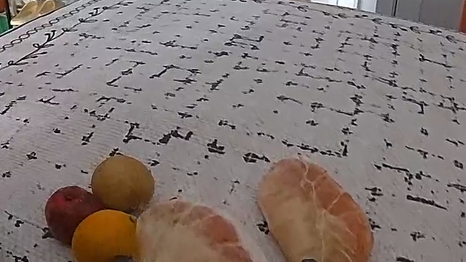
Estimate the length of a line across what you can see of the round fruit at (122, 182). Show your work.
Physical span ~ 2.8 cm
Edges: (92, 176), (154, 190)
Apparent span = sqrt((154 - 92)**2 + (190 - 176)**2) = 64 px
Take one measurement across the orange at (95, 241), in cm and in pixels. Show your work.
Physical span ~ 2.6 cm
Edges: (72, 251), (136, 225)
Apparent span = sqrt((136 - 72)**2 + (251 - 225)**2) = 69 px
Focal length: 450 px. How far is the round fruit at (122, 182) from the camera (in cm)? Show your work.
Depth = focal length * physical span / apparent span = 450 * 2.8 / 64 = 19.7 cm
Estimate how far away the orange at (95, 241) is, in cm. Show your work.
Depth = focal length * physical span / apparent span = 450 * 2.6 / 69 = 17.0 cm
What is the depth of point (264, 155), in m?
0.230
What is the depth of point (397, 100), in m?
0.280
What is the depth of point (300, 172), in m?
0.197
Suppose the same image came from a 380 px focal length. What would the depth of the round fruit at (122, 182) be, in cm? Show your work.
Depth = focal length * physical span / apparent span = 380 * 2.8 / 64 = 16.6 cm
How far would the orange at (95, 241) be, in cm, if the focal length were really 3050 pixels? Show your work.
Depth = focal length * physical span / apparent span = 3050 * 2.6 / 69 = 114.9 cm
